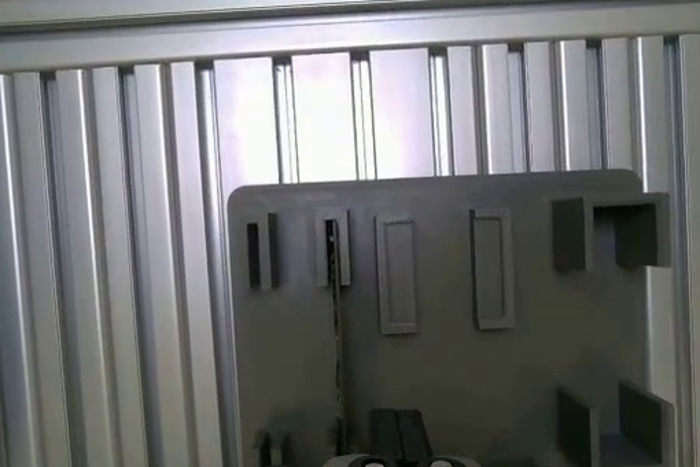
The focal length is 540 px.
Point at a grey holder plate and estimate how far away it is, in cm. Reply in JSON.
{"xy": [494, 289], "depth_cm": 26.4}
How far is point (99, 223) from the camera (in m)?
0.28
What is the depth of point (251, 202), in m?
0.27
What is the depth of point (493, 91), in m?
0.28
